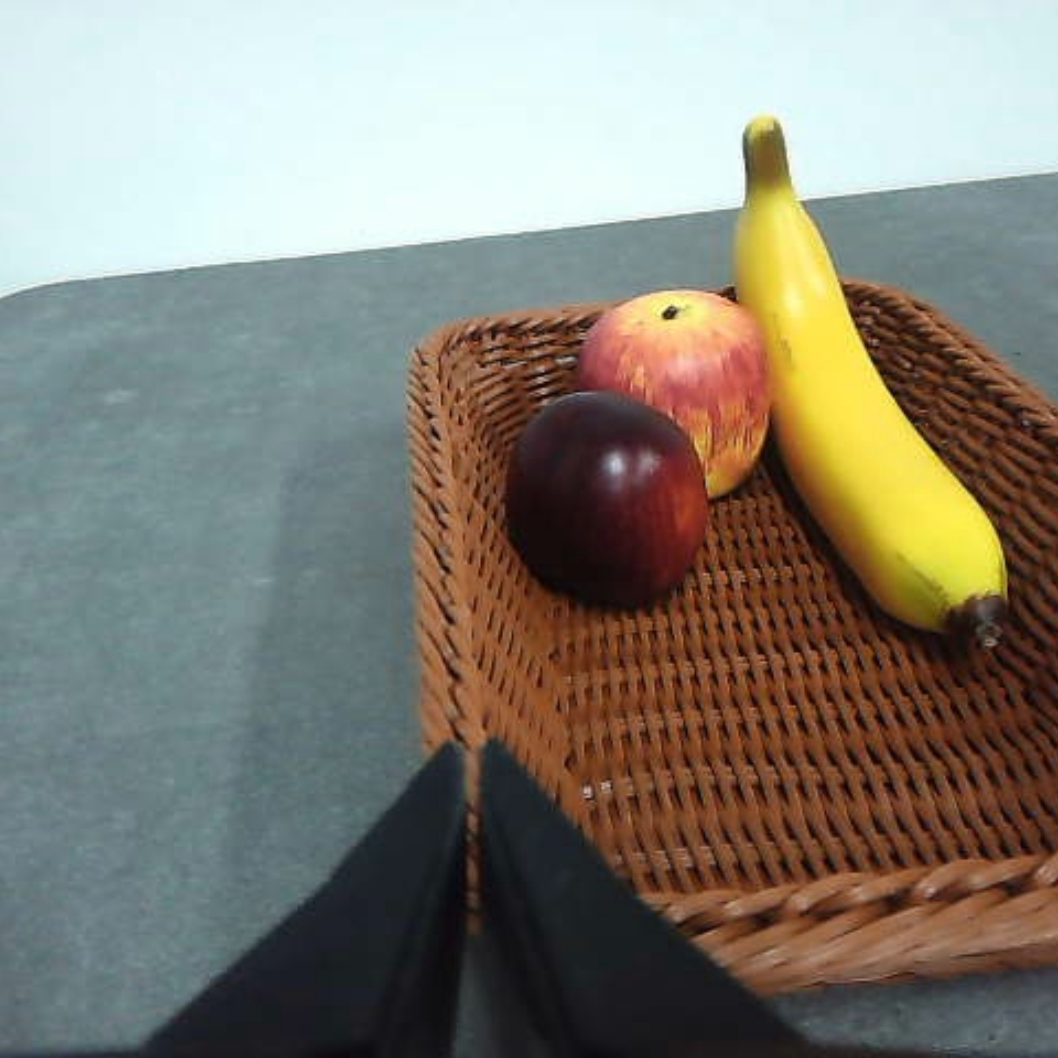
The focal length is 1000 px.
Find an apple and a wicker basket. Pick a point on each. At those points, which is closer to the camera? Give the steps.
Apple: pixel (688, 375), depth ≈ 33.2 cm
Wicker basket: pixel (479, 664), depth ≈ 23.4 cm
Compare the depths: 23.4 < 33.2
Closer: wicker basket
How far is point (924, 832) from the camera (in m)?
0.243
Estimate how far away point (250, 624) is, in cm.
34.9
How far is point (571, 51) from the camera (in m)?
0.658
